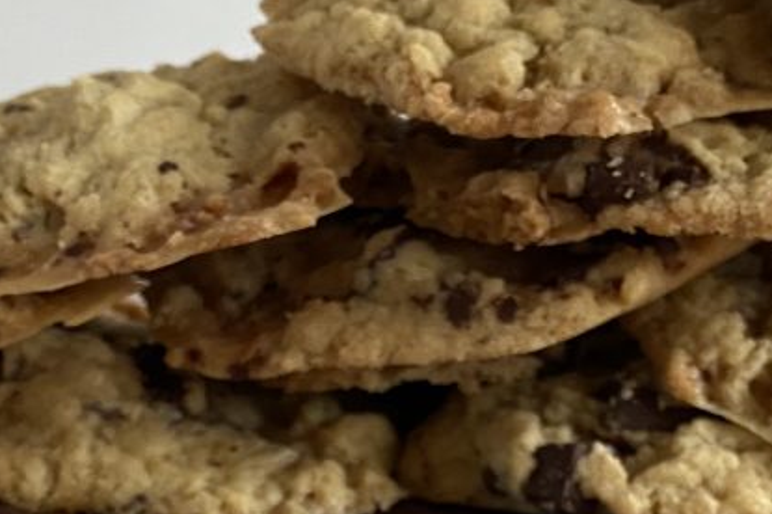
Q1. depth from camera for the chocolate chunk seen at [637, 172]
[inches]
A1. 11.7 inches

Q2. Not the pixel distance, the real one: how far is the chocolate chunk seen at [637, 172] from the surface at [679, 200]? [inches]
A2. 0.3 inches

Q3. Checking: how far is the surface at [678, 418] from my camera right now? [inches]
A3. 12.5 inches

